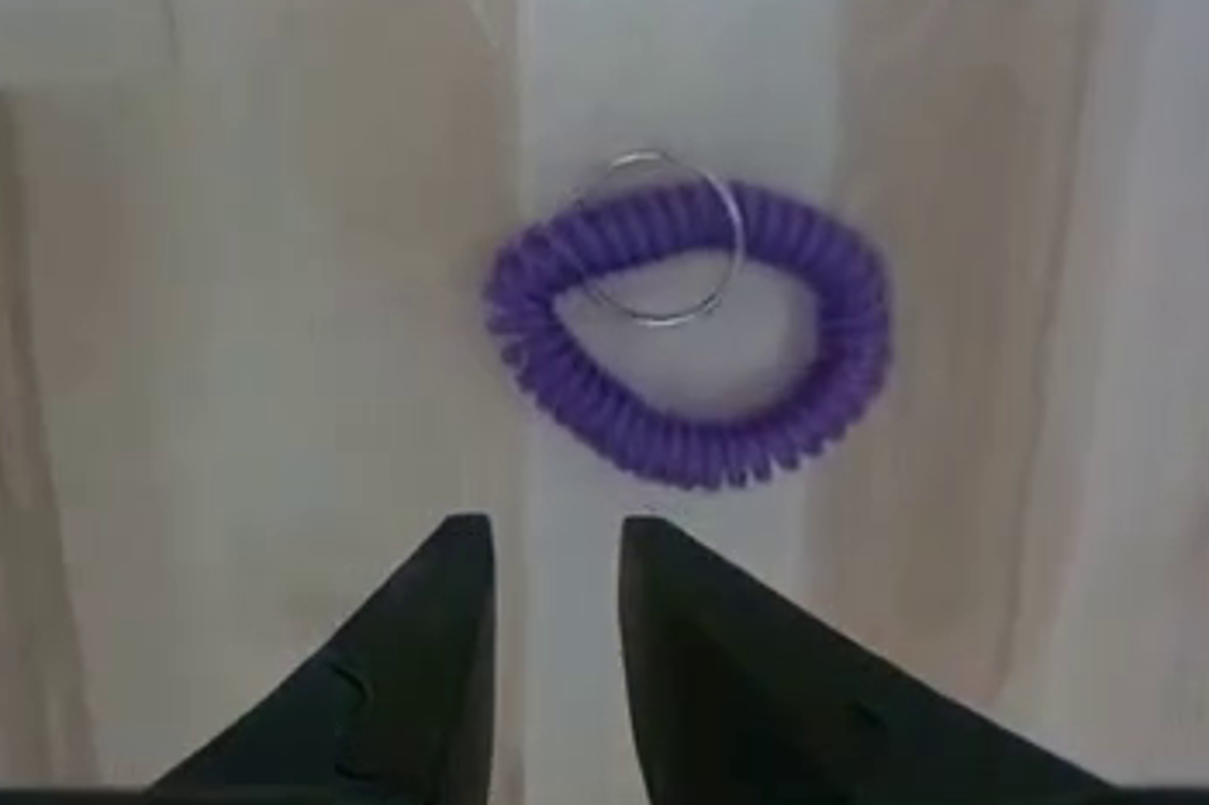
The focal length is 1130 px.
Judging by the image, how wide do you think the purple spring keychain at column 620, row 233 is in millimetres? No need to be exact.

54 millimeters

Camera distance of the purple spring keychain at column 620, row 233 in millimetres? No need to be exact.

153 millimeters

